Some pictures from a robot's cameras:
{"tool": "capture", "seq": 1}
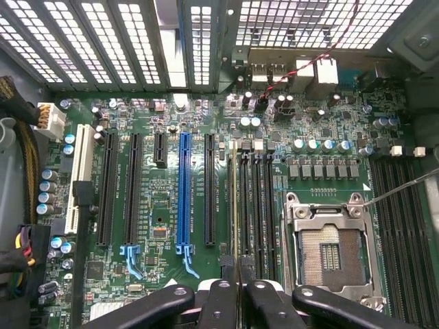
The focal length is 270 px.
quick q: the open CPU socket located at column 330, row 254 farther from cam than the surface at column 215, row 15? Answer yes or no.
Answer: yes
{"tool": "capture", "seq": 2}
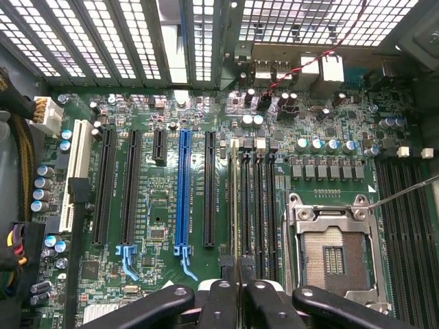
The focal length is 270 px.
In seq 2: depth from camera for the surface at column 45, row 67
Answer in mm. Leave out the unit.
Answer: 207
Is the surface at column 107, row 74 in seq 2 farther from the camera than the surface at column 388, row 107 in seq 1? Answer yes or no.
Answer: no
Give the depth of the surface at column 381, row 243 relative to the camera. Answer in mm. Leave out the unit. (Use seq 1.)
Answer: 218
